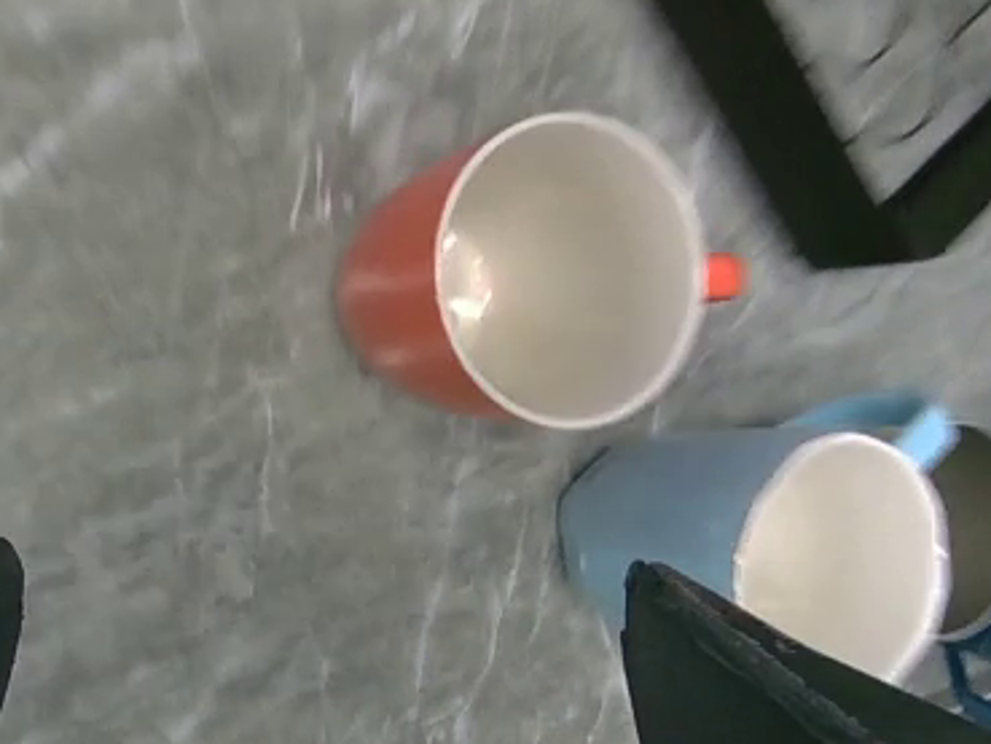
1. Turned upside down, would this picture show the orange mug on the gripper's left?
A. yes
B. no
A. yes
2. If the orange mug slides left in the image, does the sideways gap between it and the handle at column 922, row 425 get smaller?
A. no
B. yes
A. no
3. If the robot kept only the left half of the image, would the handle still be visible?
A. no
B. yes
A. no
